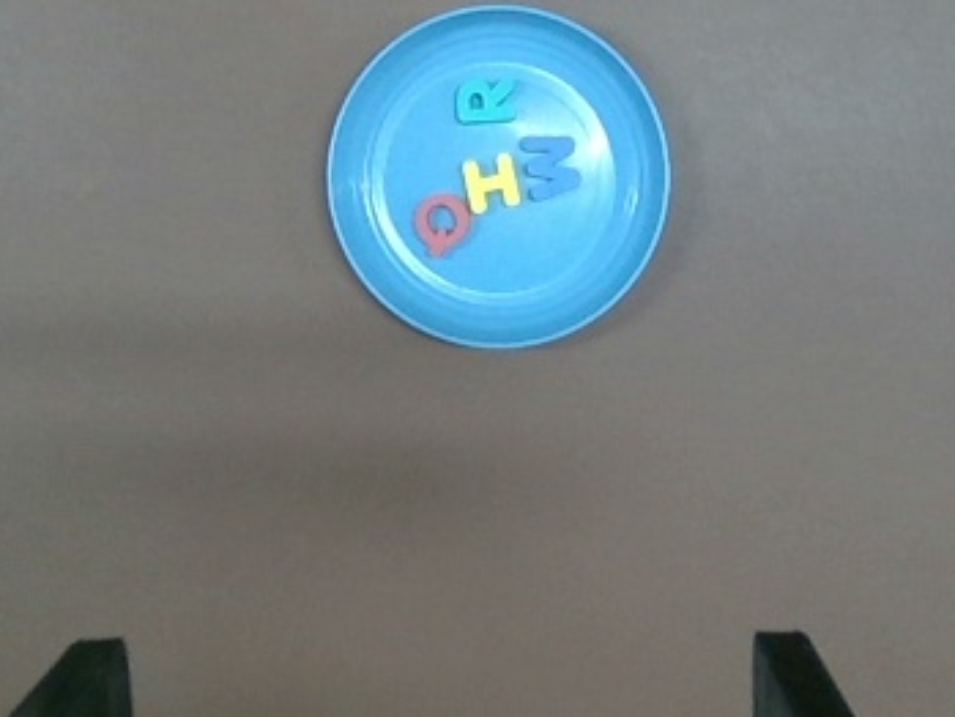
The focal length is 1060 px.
The width across the blue plate @ (499, 176) works out to 198 mm.
In camera coordinates, the blue plate @ (499, 176) has a depth of 629 mm.
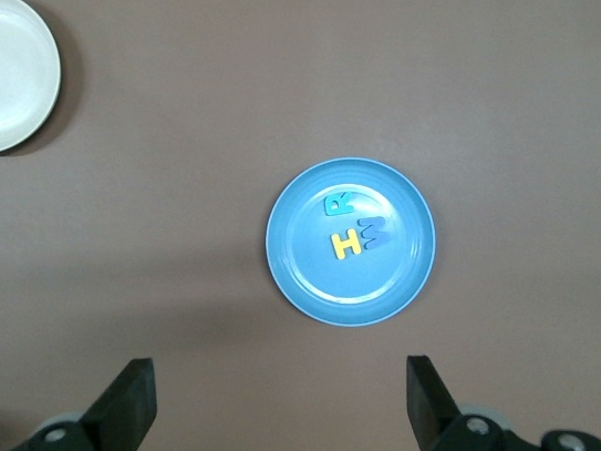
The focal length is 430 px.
In camera coordinates, the blue plate @ (350, 233) has a depth of 516 mm.
